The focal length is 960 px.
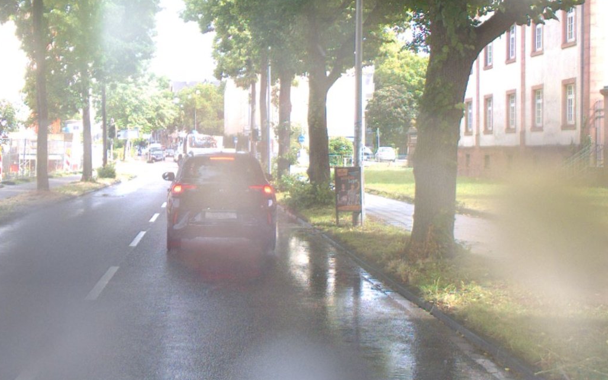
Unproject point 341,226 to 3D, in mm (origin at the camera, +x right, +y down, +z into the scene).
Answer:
(778, 734, 20387)

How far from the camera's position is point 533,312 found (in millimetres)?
9204

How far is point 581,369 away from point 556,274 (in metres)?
6.11

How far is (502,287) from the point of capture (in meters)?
10.9

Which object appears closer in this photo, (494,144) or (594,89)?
(594,89)

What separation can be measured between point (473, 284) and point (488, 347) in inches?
125

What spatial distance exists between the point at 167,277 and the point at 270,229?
106 inches

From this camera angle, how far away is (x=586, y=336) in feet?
26.1

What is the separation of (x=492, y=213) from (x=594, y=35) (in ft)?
61.4

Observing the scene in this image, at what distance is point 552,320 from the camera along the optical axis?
8797 mm

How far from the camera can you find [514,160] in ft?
158

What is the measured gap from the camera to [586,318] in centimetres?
893

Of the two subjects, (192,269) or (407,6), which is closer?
(192,269)

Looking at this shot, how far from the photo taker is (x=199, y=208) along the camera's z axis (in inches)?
574

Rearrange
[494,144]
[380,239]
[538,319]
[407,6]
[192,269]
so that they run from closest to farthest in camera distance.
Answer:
[538,319], [192,269], [380,239], [407,6], [494,144]

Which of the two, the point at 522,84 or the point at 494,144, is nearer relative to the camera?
the point at 522,84

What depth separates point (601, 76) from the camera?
39.1 m

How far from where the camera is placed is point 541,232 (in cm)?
1890

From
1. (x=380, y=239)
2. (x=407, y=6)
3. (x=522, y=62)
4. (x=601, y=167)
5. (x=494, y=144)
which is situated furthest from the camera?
(x=494, y=144)

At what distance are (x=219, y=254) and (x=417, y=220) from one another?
348 cm

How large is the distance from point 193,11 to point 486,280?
1508 inches

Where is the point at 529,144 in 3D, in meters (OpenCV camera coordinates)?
(10.56, -2.07, 46.10)

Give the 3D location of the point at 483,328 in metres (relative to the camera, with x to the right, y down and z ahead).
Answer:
(1.54, 1.14, 8.47)
